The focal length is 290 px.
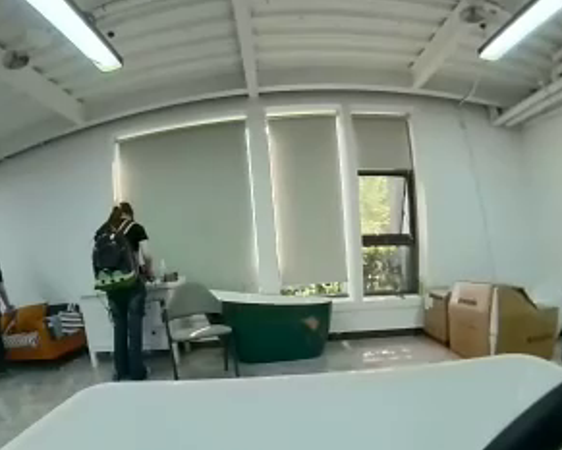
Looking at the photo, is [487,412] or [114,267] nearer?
[487,412]

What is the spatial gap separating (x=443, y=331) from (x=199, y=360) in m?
2.357

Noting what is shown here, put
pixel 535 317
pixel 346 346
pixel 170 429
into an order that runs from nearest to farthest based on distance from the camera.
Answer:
pixel 170 429, pixel 535 317, pixel 346 346

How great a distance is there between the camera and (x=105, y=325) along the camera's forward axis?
100.73 inches

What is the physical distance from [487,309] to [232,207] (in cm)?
259.7

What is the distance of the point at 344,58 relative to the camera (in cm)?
297.4

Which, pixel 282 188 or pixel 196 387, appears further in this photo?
pixel 282 188

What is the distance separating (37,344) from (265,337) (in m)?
2.352

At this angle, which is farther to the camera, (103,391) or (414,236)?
(414,236)

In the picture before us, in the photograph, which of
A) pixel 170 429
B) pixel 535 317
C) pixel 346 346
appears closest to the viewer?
pixel 170 429

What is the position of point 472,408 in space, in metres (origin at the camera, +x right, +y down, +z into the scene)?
(0.544, 0.459, 0.618)

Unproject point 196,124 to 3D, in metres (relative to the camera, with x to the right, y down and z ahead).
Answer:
(-0.927, -1.158, 3.339)

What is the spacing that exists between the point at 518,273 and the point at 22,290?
20.362 ft

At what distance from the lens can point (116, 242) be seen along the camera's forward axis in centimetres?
217.2

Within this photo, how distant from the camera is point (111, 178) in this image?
10.466ft

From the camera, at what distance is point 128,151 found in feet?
10.896

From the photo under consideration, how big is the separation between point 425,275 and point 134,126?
3674 millimetres

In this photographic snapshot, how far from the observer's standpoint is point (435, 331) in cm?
262.4

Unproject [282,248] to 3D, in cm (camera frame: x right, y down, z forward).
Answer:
(2.2, 24.7, 323.5)

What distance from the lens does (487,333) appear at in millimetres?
1889

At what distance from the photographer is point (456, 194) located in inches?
126.39

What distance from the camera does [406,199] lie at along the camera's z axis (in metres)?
3.441

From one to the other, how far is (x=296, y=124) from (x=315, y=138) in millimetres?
263
